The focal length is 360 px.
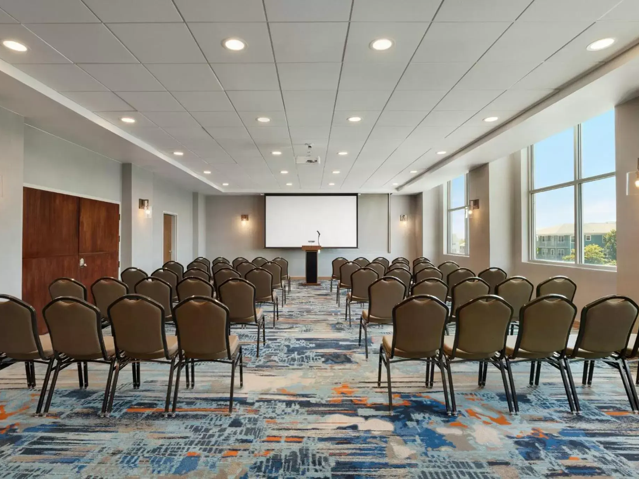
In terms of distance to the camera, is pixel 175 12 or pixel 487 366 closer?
pixel 175 12

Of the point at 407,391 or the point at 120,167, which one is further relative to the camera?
the point at 120,167

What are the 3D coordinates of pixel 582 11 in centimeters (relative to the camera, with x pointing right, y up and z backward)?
(208, 180, -292)

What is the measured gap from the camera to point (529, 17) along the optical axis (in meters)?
2.99

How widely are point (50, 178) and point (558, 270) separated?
30.4 ft

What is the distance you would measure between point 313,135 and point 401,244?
867cm

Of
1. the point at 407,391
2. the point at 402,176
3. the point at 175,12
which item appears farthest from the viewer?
the point at 402,176

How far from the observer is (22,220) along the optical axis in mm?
5168

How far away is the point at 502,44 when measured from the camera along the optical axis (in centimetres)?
339

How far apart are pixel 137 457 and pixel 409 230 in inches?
504

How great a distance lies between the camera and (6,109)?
4.61 metres

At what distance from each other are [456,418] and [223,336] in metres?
2.02

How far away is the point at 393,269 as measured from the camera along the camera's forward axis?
6345 mm

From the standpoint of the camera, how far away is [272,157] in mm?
7915

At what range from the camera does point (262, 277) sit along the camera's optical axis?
624 cm

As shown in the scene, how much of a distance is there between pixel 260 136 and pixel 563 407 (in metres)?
5.50

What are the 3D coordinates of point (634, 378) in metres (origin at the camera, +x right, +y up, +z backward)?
(3.30, -1.46, -3.89)

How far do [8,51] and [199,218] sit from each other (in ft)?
33.7

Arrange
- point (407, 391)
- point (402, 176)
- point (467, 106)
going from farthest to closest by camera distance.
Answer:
1. point (402, 176)
2. point (467, 106)
3. point (407, 391)

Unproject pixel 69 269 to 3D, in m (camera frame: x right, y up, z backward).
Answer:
(-4.44, -0.53, -6.34)

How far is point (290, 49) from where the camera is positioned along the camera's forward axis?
3.39m

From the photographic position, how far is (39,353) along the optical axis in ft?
9.73

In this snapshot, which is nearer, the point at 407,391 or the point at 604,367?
the point at 407,391
